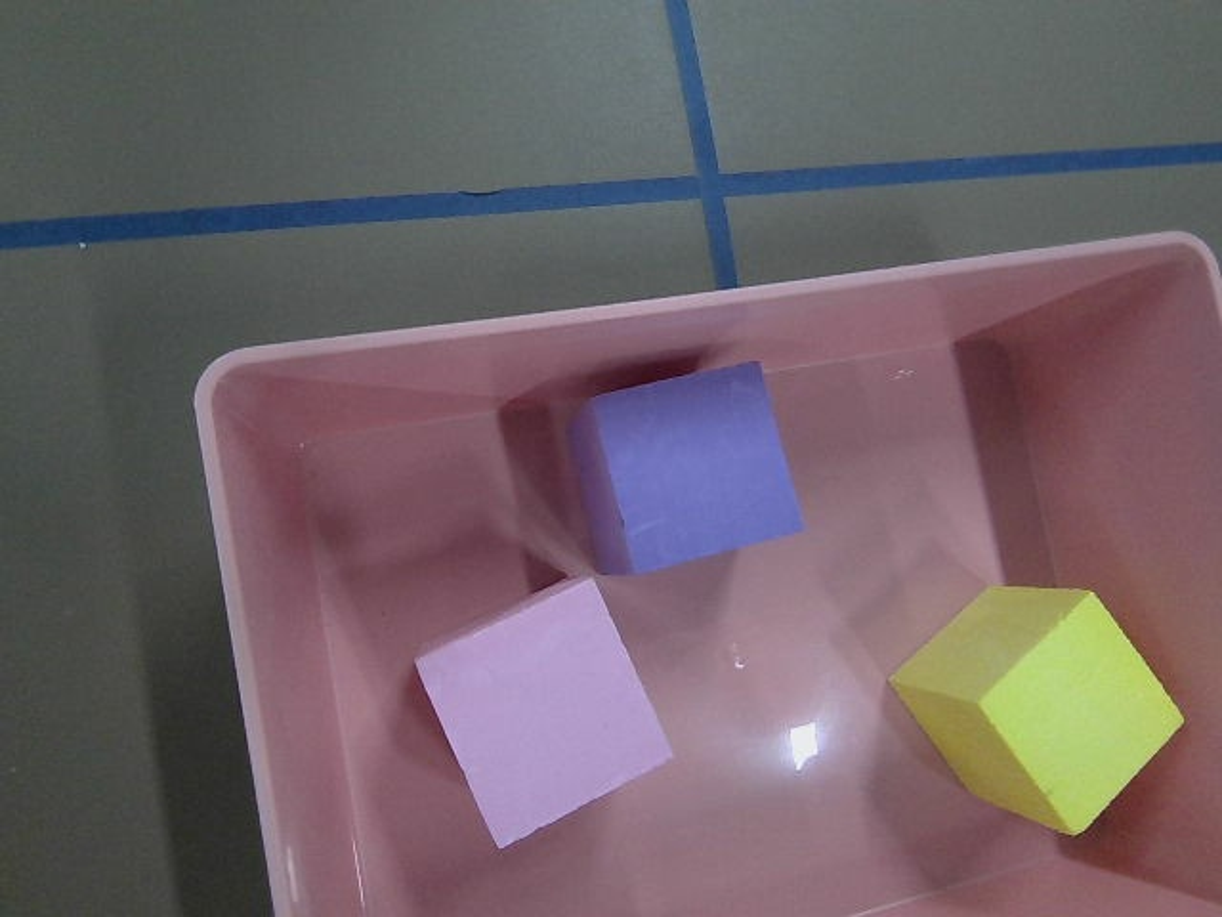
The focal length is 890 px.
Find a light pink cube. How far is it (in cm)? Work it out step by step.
Location: (545, 711)
Edge pixels: (501, 616), (585, 800)
Span in pixels = √((585 − 501)² + (800 − 616)²) = 202 px
True span ≈ 6.3 cm
Distance from the camera = focal length × true span ÷ span in pixels = 890 × 6.3 ÷ 202 = 27.8 cm
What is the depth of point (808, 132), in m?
0.388
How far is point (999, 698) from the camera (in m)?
0.312
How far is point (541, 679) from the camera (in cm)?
27.9
